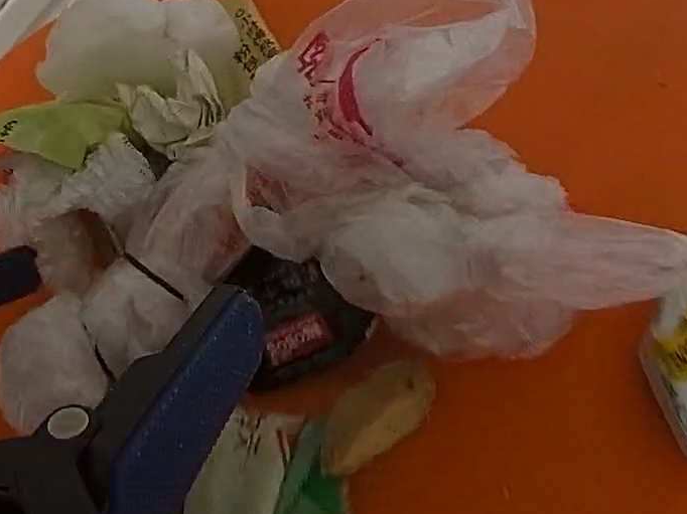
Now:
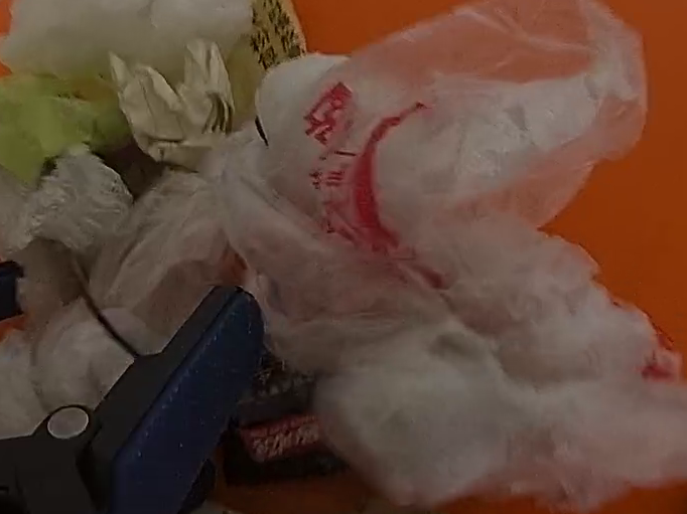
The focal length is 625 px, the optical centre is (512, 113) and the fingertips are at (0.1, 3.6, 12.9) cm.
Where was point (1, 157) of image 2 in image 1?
[47, 152]
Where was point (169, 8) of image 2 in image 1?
[184, 25]
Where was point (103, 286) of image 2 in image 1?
[137, 242]
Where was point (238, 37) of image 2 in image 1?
[230, 50]
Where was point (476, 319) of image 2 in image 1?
[431, 183]
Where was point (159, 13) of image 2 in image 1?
[177, 29]
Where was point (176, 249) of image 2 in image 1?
[196, 199]
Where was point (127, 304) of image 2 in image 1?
[158, 249]
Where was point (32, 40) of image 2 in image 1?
[72, 60]
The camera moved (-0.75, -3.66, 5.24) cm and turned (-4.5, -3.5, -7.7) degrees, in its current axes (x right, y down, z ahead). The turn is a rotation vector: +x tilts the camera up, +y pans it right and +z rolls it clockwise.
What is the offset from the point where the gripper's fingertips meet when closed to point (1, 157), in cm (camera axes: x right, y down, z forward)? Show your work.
Match in image 1: (47, 152)
Lens distortion: too large to triangulate
Estimated depth ≈ 14.0 cm
Right of the camera ≈ -15.3 cm
Down from the camera ≈ 1.3 cm
From the fingertips = (right, down, depth) - fingertips = (-15.3, 1.3, 14.0) - (0.1, 3.6, 12.9) = (-15.4, -2.3, 1.1) cm
Between the fingers? no
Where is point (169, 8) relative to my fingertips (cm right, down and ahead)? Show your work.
Match in image 1: (184, 25)
Lens distortion: too large to triangulate
Estimated depth ≈ 17.6 cm
Right of the camera ≈ -11.0 cm
Down from the camera ≈ -3.4 cm
From the fingertips = (right, down, depth) - fingertips = (-11.0, -3.4, 17.6) - (0.1, 3.6, 12.9) = (-11.1, -7.0, 4.7) cm
Between the fingers? no
